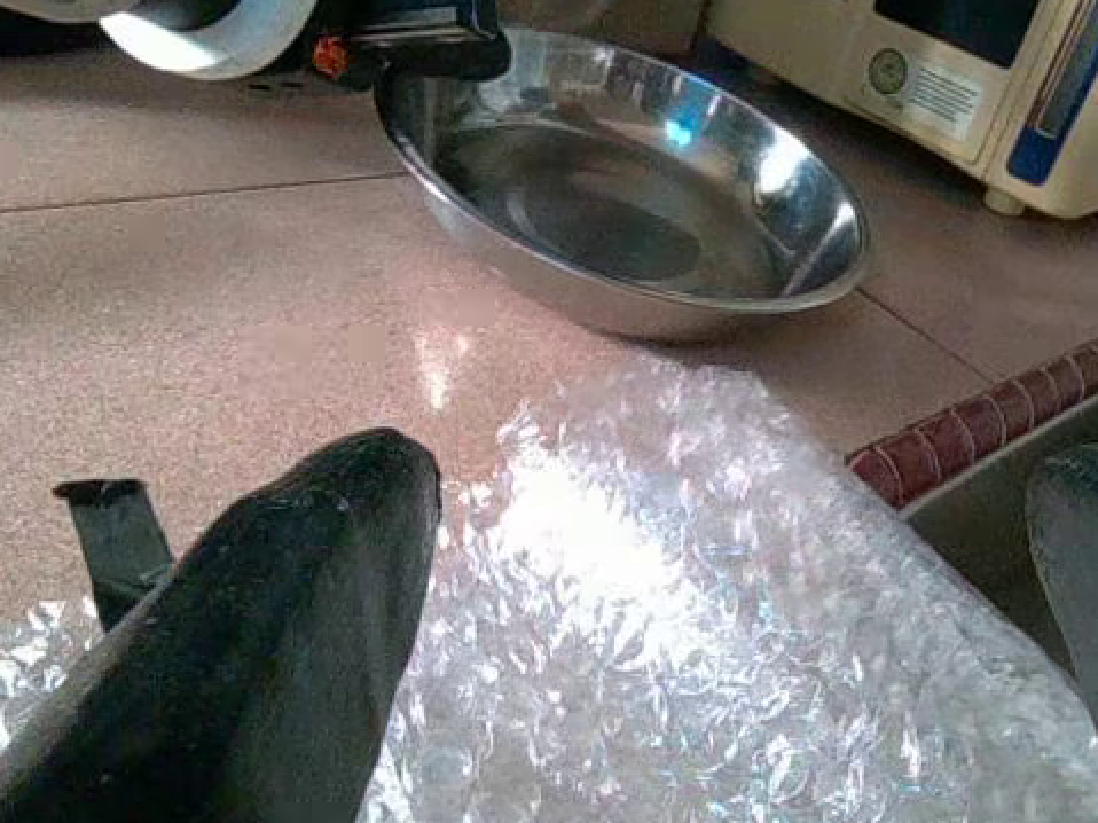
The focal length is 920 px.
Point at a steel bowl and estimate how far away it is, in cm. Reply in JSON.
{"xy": [629, 193], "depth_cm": 33.7}
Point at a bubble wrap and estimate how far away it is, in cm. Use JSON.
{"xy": [716, 734], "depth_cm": 12.9}
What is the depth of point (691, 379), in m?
0.245
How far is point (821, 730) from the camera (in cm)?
13.0
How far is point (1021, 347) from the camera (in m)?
0.313
